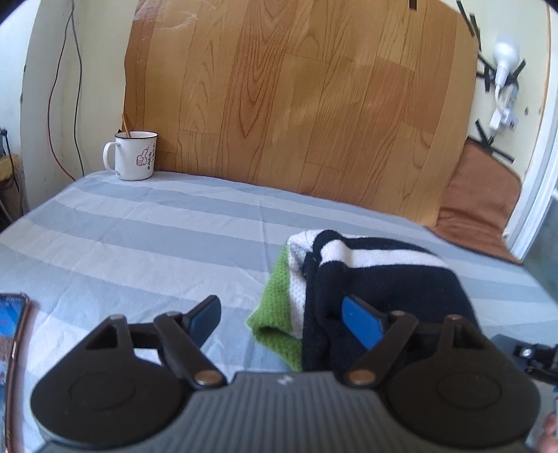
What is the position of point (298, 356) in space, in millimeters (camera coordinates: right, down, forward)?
(10, 83, 168)

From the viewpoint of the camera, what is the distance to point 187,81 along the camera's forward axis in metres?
0.402

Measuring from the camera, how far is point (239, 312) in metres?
0.224

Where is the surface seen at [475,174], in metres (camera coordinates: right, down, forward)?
(0.495, -0.165, 0.525)

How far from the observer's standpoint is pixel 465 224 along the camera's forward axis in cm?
59.0

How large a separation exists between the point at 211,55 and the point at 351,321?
19.36 inches

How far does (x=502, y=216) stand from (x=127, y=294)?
92.9 cm

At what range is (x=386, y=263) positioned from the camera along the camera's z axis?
0.621 feet

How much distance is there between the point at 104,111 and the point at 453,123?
0.780 m

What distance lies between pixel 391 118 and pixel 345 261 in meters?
0.434

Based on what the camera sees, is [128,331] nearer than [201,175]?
Yes

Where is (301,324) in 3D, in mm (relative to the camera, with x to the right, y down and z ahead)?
(12, 59, 171)

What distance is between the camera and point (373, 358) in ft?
0.216

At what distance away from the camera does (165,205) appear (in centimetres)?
36.3

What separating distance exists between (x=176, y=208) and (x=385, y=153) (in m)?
0.431

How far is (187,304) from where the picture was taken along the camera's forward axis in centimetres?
21.7

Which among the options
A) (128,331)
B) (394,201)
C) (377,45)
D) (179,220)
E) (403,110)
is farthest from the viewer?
(394,201)

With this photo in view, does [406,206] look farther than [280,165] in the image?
Yes

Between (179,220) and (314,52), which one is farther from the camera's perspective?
(314,52)

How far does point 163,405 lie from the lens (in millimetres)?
45

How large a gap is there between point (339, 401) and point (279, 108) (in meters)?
0.497

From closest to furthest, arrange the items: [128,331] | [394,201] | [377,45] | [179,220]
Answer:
[128,331] → [179,220] → [377,45] → [394,201]

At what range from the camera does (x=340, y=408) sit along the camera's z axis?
0.155ft
